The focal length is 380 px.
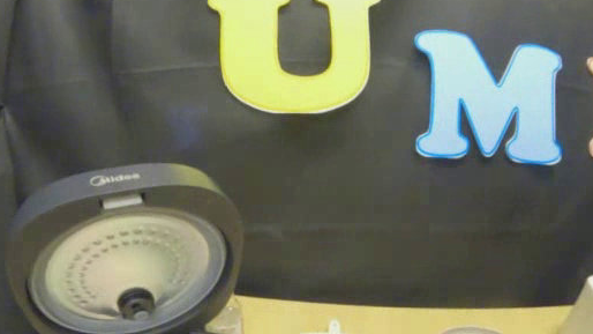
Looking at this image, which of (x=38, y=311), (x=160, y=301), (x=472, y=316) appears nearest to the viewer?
(x=38, y=311)

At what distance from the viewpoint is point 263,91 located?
0.768 metres

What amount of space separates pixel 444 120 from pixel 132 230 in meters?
0.692

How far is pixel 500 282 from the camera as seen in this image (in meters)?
0.841

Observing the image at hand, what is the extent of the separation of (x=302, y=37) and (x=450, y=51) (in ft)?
1.078

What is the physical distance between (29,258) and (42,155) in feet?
2.150

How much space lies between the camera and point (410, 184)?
80.6 cm

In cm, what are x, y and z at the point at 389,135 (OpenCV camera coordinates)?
(20.2, -8.1, 78.6)

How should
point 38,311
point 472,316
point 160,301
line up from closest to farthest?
point 38,311 < point 160,301 < point 472,316

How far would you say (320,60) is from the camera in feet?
2.483

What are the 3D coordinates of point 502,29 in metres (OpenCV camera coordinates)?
(0.485, -0.388, 0.720)

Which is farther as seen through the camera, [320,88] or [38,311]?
[320,88]

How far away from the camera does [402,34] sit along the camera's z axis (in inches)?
29.41

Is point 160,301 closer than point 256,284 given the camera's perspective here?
Yes

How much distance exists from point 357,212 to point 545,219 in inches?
20.38

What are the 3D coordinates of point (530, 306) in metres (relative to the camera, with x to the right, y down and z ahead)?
(0.698, 0.420, 0.847)

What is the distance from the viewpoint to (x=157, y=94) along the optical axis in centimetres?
77.7

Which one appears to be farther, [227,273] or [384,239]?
[384,239]

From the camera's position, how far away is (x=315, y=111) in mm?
771

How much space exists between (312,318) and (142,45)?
800 mm

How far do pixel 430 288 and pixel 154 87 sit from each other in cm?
86.6

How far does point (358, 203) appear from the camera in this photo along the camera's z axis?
2.678 ft

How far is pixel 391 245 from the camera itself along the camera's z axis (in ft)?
2.735
